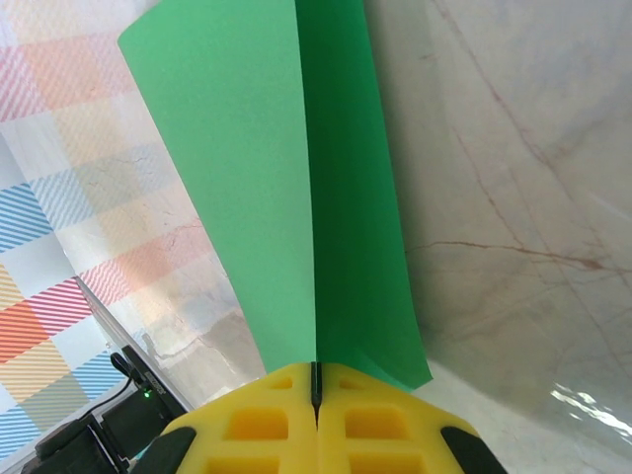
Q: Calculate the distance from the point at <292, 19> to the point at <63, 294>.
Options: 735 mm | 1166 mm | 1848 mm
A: 735 mm
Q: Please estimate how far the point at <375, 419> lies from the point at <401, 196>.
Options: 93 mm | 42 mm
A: 42 mm
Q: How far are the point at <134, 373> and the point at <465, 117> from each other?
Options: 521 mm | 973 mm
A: 521 mm
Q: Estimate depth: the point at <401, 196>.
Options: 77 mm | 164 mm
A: 77 mm
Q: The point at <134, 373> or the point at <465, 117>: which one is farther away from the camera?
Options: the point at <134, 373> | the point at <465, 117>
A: the point at <134, 373>
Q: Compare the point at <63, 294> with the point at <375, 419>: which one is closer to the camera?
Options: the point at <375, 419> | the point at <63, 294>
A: the point at <375, 419>
